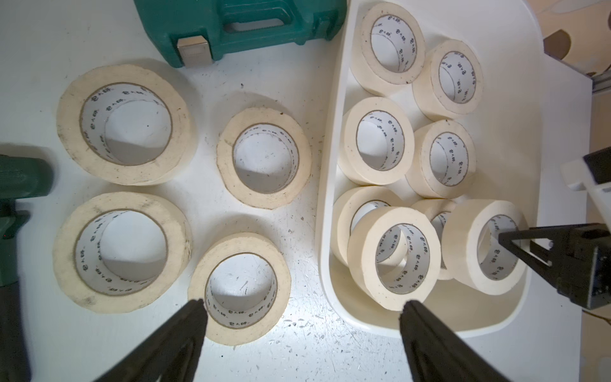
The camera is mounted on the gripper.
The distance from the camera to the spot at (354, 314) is 22.9 centimetres.
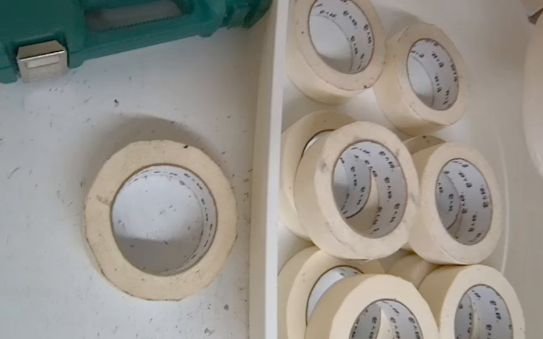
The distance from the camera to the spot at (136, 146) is 30.5 centimetres.
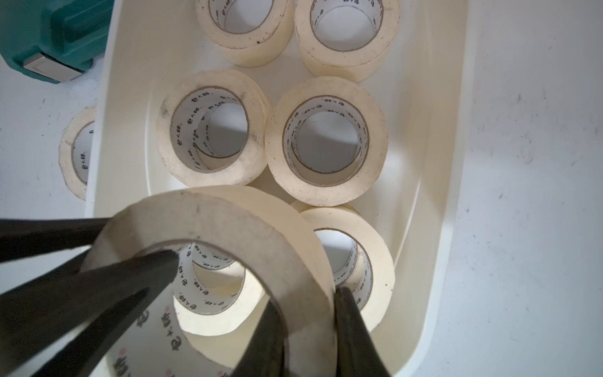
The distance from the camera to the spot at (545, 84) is 25.6 centimetres.
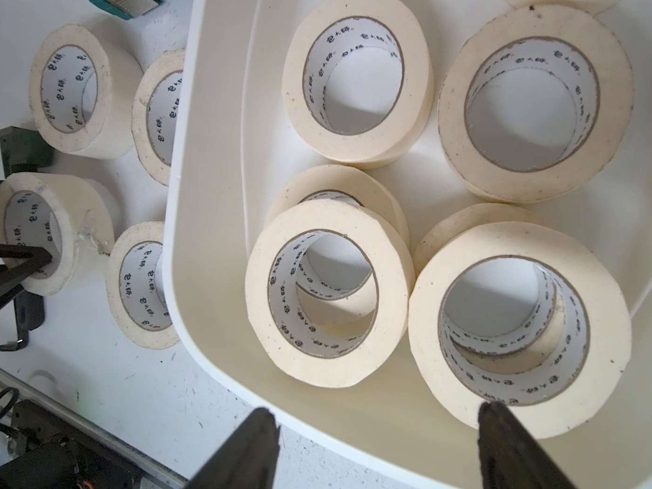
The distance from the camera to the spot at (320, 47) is 25.0 centimetres.
